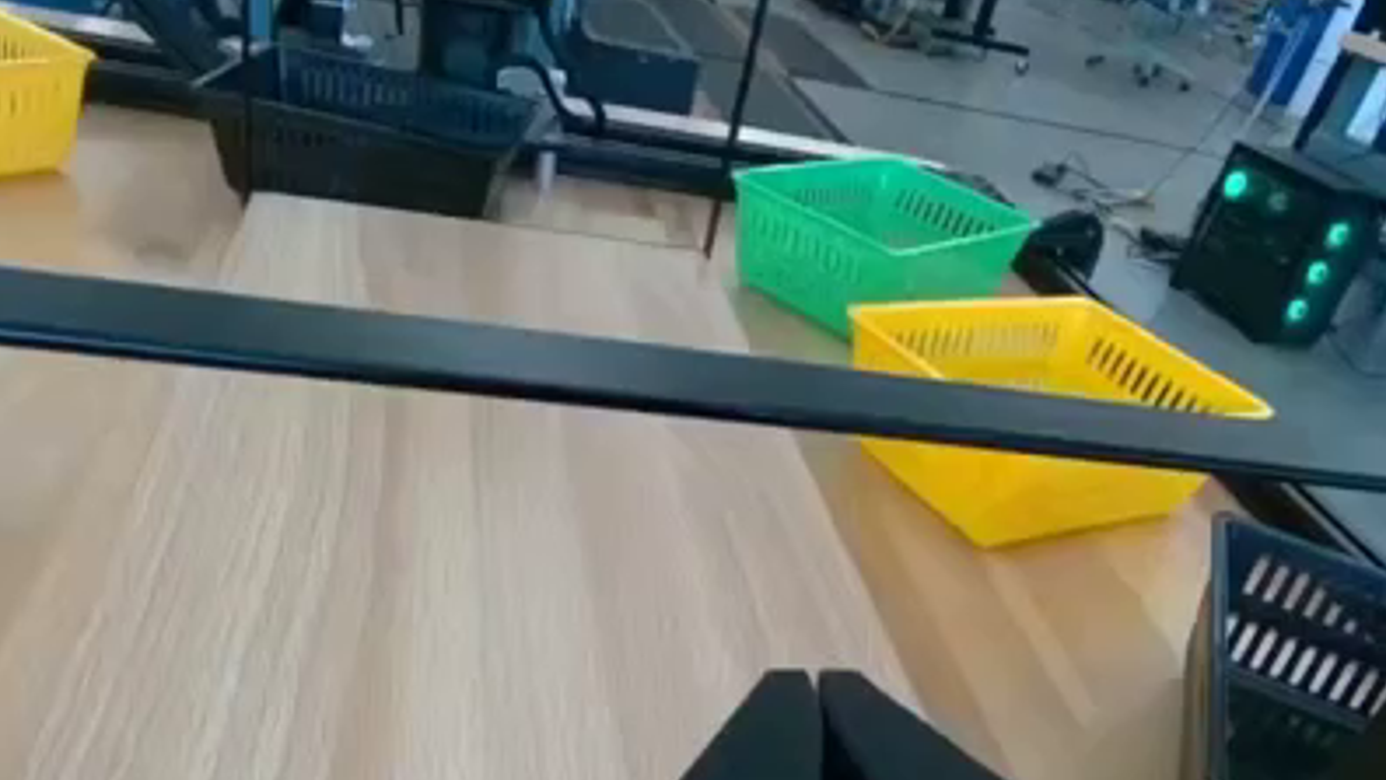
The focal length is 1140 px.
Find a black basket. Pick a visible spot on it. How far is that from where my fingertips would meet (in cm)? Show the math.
Where the fingertips would meet: pixel (804, 741), depth ≈ 10.9 cm
Black basket: pixel (369, 134), depth ≈ 56.9 cm
Ahead = object depth − fingertip depth = 56.9 − 10.9 = 46.0 cm
Right of the fingertips ≈ -17.4 cm
Down from the fingertips ≈ -22.7 cm
Straight-line distance = √(ahead² + right² + down²) = √(46.0² + (-17.4)² + (-22.7)²) = 54.2 cm
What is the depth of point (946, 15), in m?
5.58
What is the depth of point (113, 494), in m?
0.36
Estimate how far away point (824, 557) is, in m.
0.34
